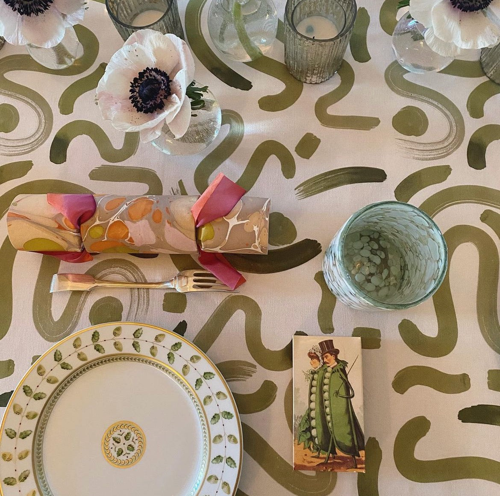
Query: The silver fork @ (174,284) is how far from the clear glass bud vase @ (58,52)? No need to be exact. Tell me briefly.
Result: About 26 centimetres.
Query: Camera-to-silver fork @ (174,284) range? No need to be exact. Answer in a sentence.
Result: Its depth is about 54 centimetres.
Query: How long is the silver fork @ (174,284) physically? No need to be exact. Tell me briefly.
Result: Looks like 17 centimetres.
